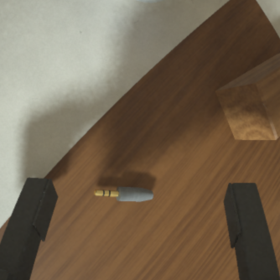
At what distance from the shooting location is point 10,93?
13.4 cm

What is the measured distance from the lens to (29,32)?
137 mm

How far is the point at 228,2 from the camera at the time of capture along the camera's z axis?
198 mm

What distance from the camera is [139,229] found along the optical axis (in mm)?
165

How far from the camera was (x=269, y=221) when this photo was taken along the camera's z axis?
21.8cm

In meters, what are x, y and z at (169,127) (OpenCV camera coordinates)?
(0.019, -0.008, 0.174)

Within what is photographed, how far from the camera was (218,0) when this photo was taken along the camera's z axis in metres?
0.194

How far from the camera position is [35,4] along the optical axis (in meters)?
0.138

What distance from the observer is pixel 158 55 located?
171 mm

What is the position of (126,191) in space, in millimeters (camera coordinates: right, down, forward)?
(-8, 29, 153)

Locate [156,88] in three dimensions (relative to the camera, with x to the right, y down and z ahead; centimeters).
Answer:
(1.0, -3.2, 17.0)

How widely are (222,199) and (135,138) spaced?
83 millimetres

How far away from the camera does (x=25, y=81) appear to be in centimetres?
13.7
